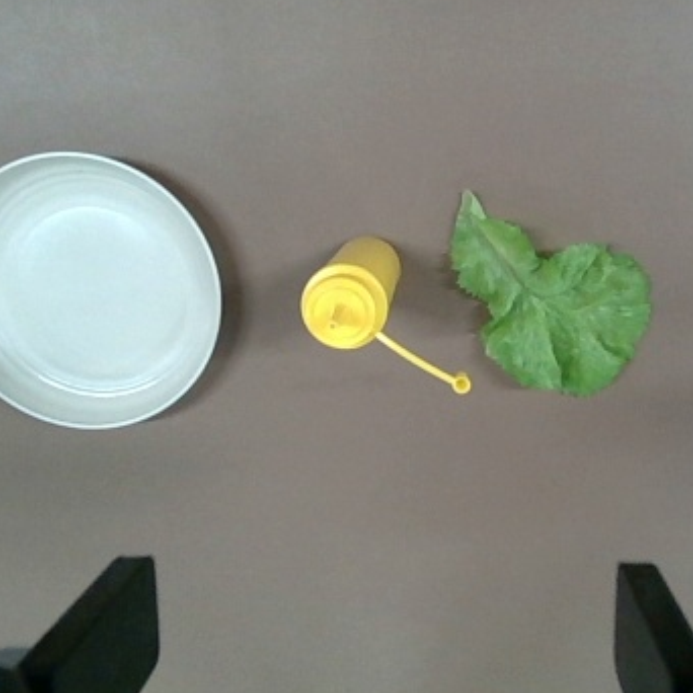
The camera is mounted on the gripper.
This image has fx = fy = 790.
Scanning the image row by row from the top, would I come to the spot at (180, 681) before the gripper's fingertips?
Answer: No
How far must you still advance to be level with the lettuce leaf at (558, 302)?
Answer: 39.3cm
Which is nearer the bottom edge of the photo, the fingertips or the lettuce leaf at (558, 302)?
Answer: The fingertips
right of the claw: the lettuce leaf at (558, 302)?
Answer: Yes
